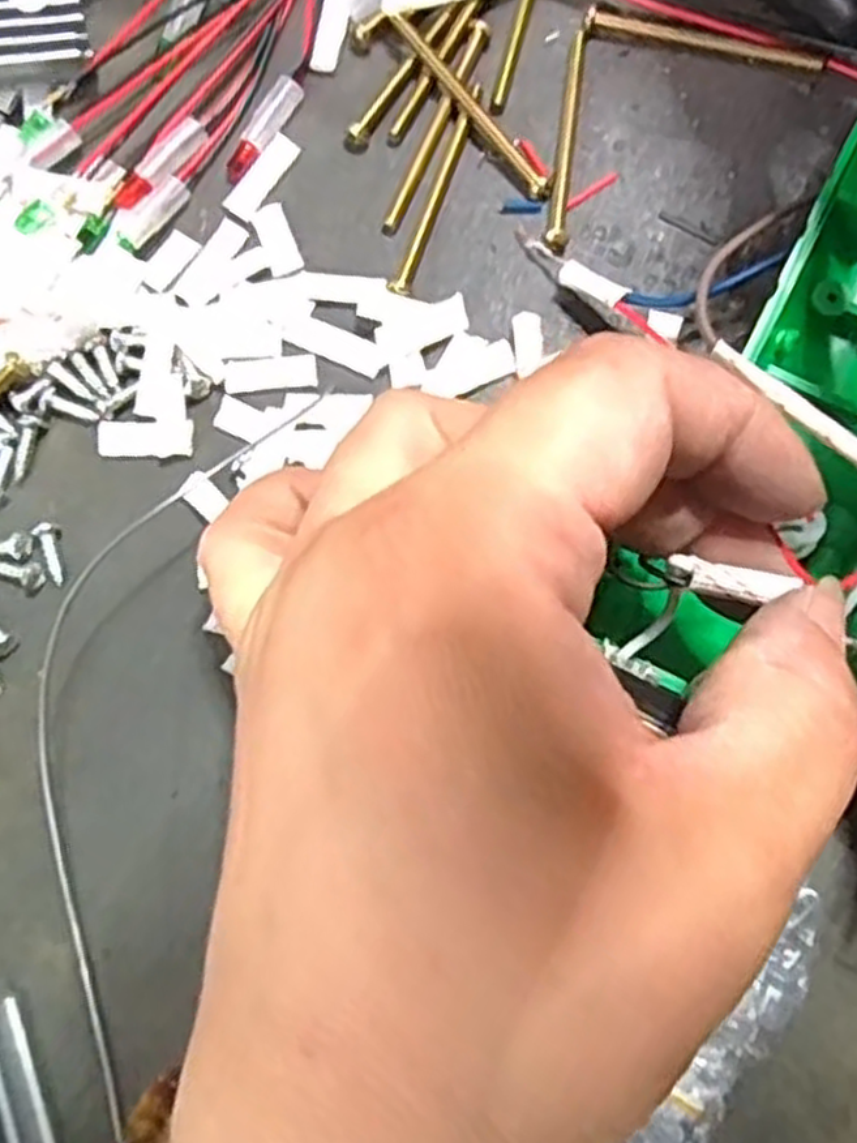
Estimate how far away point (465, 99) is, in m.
0.215
